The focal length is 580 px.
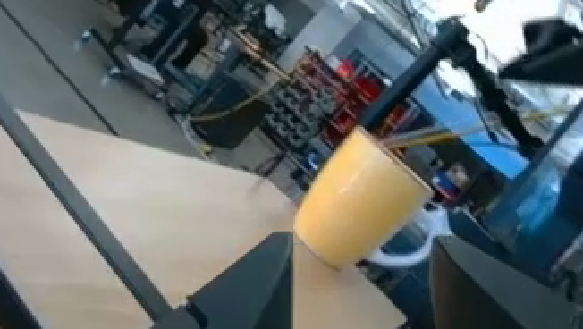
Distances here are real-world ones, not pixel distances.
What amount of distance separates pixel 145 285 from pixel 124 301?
0.052 meters

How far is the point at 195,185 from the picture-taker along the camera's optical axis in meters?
0.414

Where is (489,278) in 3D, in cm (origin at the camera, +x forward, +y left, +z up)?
(8.4, -2.9, -1.7)

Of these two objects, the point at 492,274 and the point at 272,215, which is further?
the point at 272,215

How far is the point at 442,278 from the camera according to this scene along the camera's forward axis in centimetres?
9.5

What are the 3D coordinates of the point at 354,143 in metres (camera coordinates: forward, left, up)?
(0.489, -0.054, 0.018)

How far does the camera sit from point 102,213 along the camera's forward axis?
27.5cm

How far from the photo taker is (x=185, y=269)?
0.288m

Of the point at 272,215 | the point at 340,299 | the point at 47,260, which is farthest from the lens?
the point at 272,215

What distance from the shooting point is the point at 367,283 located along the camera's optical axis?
21.12 inches

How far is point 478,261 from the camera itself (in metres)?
0.089

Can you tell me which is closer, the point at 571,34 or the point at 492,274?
the point at 492,274

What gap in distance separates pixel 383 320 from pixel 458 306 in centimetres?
40.3

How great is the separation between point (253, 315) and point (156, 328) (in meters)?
0.012

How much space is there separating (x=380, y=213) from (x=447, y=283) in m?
0.387

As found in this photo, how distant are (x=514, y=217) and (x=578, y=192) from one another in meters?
0.430

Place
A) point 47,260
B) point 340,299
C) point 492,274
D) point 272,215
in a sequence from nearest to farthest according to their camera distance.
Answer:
point 492,274 → point 47,260 → point 340,299 → point 272,215

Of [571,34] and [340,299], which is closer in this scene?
[340,299]

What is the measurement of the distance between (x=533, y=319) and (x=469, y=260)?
0.066 ft

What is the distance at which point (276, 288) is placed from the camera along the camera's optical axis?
0.083 m

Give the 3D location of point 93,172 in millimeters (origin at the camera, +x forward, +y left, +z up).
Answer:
(306, 103, -4)

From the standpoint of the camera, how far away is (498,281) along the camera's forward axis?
0.082 metres

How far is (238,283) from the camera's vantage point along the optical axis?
0.082 m
